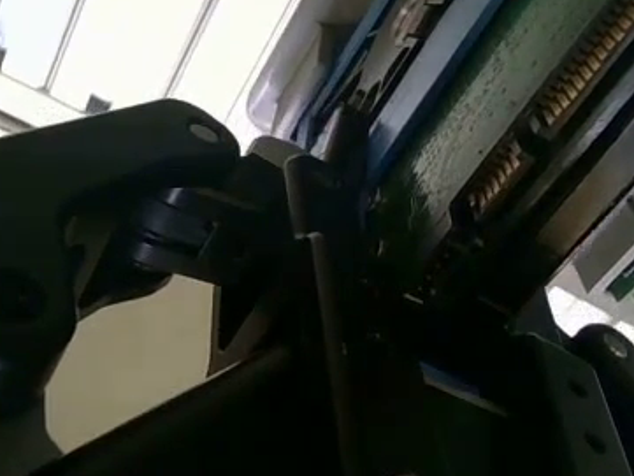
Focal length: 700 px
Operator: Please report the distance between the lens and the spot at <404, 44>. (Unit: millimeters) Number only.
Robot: 149
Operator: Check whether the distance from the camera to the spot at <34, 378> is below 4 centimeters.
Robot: No.
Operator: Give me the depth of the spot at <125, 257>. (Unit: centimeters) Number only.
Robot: 10.4
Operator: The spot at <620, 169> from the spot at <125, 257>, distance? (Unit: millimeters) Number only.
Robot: 72
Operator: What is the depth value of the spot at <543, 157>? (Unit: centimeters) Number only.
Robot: 9.6
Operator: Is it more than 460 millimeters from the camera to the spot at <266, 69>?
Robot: No.
